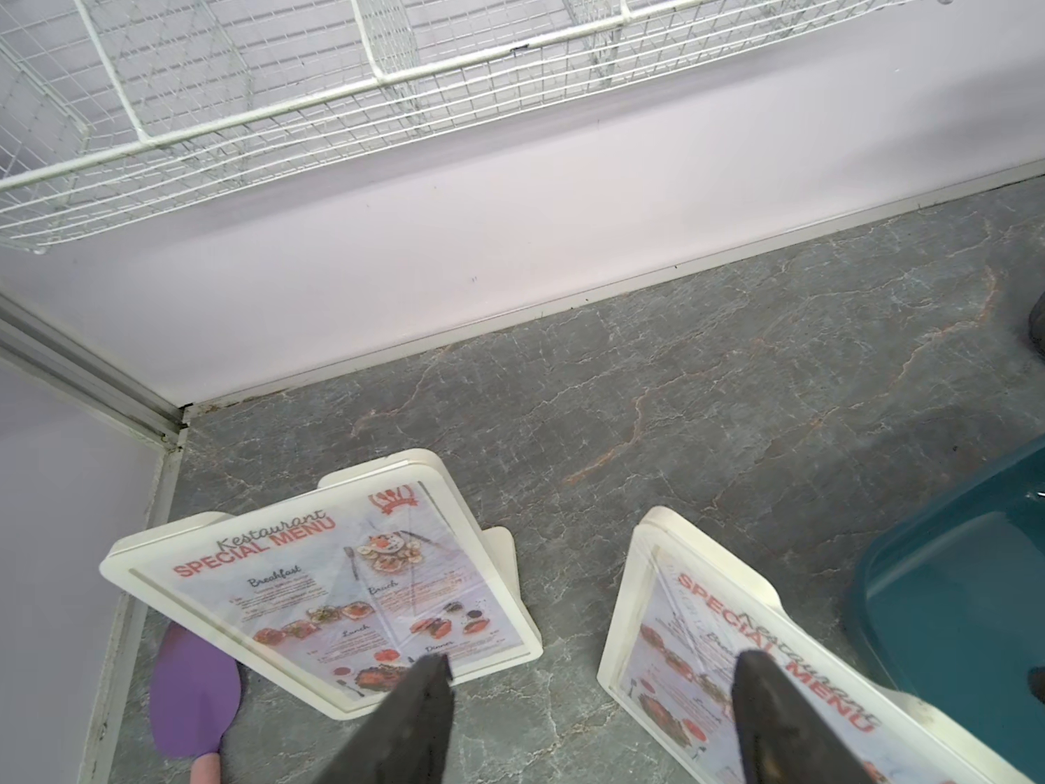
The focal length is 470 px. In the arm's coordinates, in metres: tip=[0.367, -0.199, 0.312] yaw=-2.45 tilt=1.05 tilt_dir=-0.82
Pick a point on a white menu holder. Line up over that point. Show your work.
White menu holder: pixel (354, 579)
Where the gripper would land: (626, 725)
Gap right in the picture ~ -0.146 m
Gap up in the picture ~ 0.062 m
Picture right, in the arm's axes = (cos(yaw), sin(yaw)) = (cos(-2.45), sin(-2.45)) = (-0.770, -0.638)
Picture up, in the arm's axes = (-sin(yaw), cos(yaw)) = (0.638, -0.770)
Move = gap right * picture right + gap up * picture up = -0.146 * (-0.770, -0.638) + 0.062 * (0.638, -0.770) = (0.152, 0.045) m
Target = tip + move = (0.367, -0.199) + (0.152, 0.045) = (0.519, -0.154) m
Distance to move = sqrt(0.152**2 + 0.045**2) = 0.159 m
Lined up already (within 0.02 m)? 0.159 >= 0.02, so no
